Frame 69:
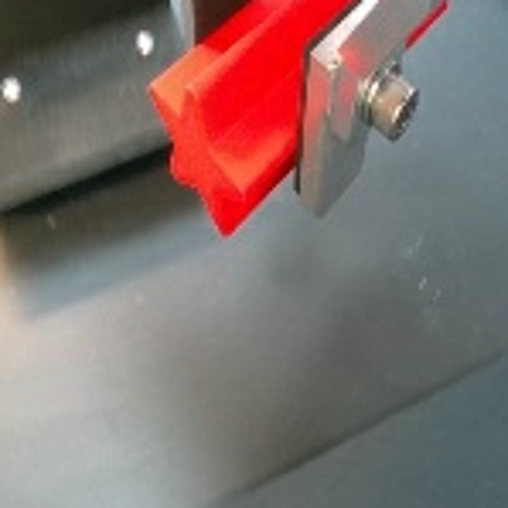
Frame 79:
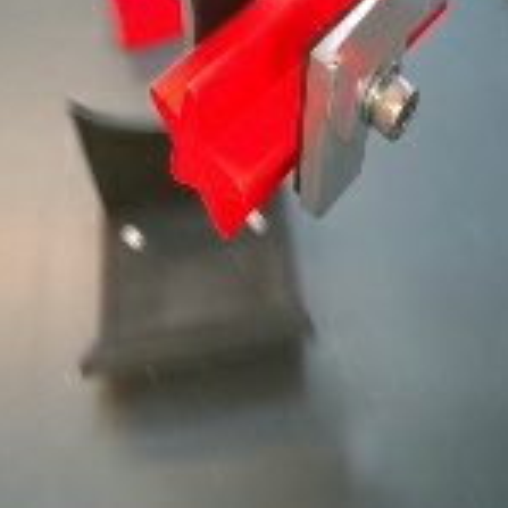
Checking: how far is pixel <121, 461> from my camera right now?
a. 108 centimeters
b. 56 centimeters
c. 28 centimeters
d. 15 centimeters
c
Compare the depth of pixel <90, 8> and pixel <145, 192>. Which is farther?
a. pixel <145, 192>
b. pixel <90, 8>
b
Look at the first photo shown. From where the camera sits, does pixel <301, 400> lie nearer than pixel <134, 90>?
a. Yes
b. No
a
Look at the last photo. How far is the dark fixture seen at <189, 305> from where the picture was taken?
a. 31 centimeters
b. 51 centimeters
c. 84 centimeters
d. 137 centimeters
a
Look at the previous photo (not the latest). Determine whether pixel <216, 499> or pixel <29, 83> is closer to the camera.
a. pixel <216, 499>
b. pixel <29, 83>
a
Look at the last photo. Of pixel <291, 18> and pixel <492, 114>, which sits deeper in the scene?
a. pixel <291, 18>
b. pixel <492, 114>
b
